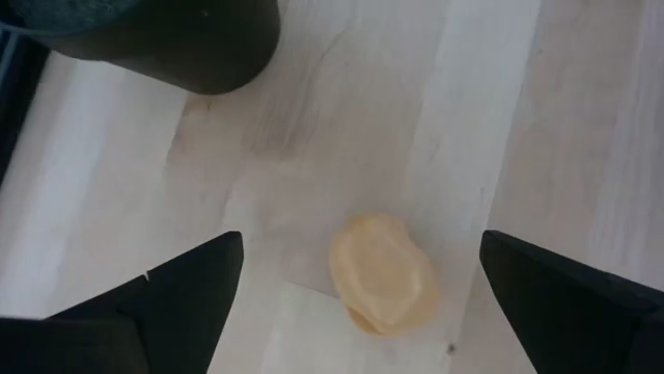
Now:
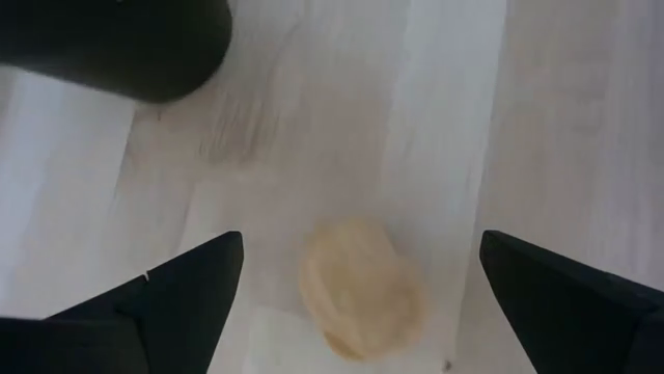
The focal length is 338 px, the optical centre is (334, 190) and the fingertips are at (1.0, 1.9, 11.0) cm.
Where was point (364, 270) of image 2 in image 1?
[386, 259]
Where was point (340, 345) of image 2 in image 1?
[362, 321]
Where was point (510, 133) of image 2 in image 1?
[527, 145]
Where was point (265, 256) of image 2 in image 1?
[297, 241]
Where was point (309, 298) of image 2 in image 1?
[337, 278]
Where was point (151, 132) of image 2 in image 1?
[200, 121]
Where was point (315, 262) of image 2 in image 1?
[344, 248]
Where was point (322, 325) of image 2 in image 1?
[346, 302]
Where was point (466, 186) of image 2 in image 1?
[482, 189]
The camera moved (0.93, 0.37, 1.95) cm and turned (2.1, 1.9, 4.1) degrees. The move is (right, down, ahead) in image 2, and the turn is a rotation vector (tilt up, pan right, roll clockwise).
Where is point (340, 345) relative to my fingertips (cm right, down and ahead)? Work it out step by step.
Match in image 1: (362, 321)
Lens distortion: small
With the camera's turn undone = (362, 321) rotated by (-2.1, -1.9, -4.1) degrees = (361, 333)
Shift in x = 361 - 340 = 21 px
Pixels from centre = 361 - 334 = 27 px
Depth = (focal length * move right - pixels from centre * move ahead) / shift = (338 * 0.93 - 27 * 1.95) / 21 = (314.34 - 52.65) / 21 = 261.69 / 21 = 12.5 cm
Right of the camera = (x - centre x) * depth / focal length = (340 - 334) * 12.5 / 338 = 0.2 cm
Down from the camera = (y - centre y) * depth / focal length = (345 - 190) * 12.5 / 338 = 5.7 cm
From the fingertips = (right, down, depth) - fingertips = (0.2, 5.7, 12.5) - (1.0, 1.9, 11.0) = (-0.8, 3.8, 1.5) cm
Between the fingers? no
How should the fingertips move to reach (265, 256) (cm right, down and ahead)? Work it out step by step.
Match in image 1: (297, 241)
Lens distortion: small, but the parallax is too slight for a reliable depth
Depth by eye ≈ 16.3 cm
Right of the camera = (x - centre x) * depth / focal length = (265 - 334) * 16.3 / 338 = -3.3 cm
Down from the camera = (y - centre y) * depth / focal length = (256 - 190) * 16.3 / 338 = 3.2 cm
From the fingertips = (right, down, depth) - fingertips = (-3.3, 3.2, 16.3) - (1.0, 1.9, 11.0) = (-4.3, 1.3, 5.3) cm
Between the fingers? no
